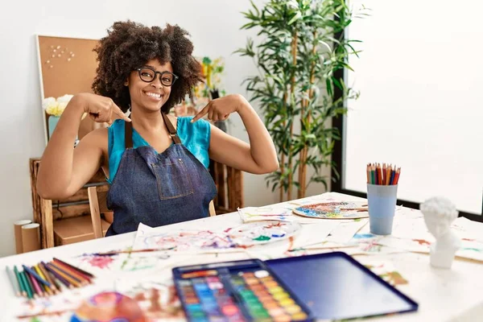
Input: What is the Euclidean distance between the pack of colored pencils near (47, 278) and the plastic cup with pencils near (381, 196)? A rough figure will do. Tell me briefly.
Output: roughly 0.9m
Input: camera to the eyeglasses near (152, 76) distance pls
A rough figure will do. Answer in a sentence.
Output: I'd say 2.2m.
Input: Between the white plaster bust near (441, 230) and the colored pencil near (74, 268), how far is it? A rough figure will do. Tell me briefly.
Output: roughly 0.9m
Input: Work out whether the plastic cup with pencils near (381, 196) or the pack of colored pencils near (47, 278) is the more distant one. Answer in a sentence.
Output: My answer is the plastic cup with pencils.
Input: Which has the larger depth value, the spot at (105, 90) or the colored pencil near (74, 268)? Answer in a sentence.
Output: That would be the spot at (105, 90).
